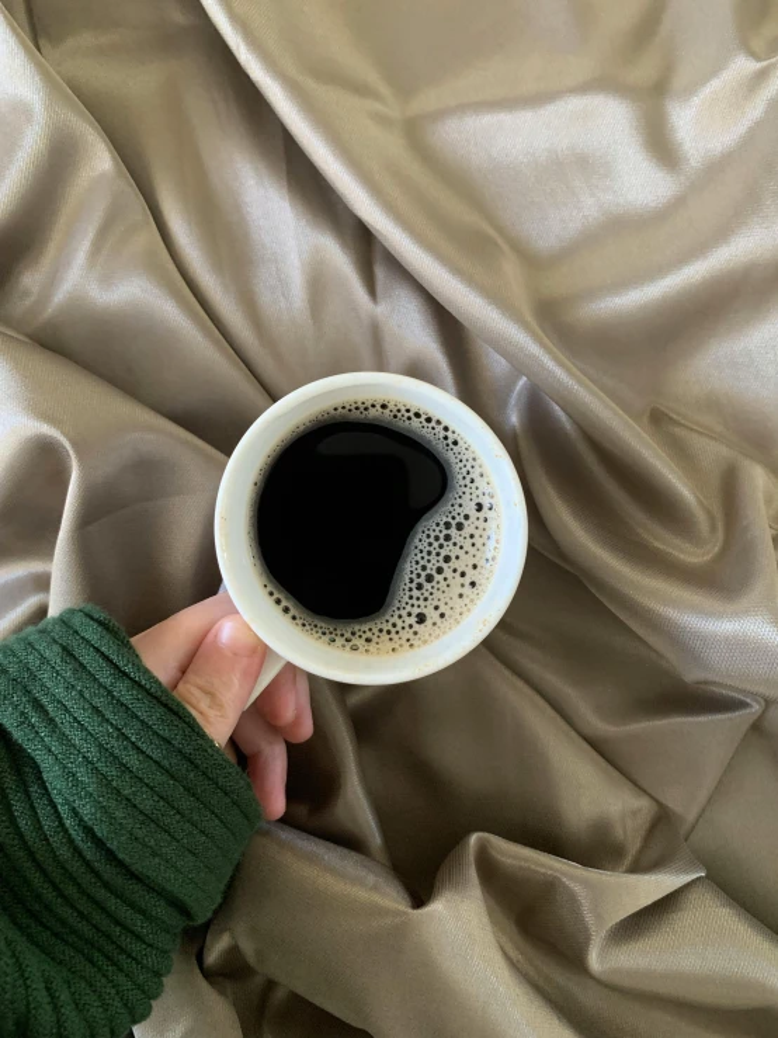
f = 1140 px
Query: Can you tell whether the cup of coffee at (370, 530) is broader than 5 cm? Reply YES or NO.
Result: YES
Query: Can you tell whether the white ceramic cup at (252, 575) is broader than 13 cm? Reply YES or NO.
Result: NO
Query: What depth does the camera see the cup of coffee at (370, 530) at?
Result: 33.6 cm
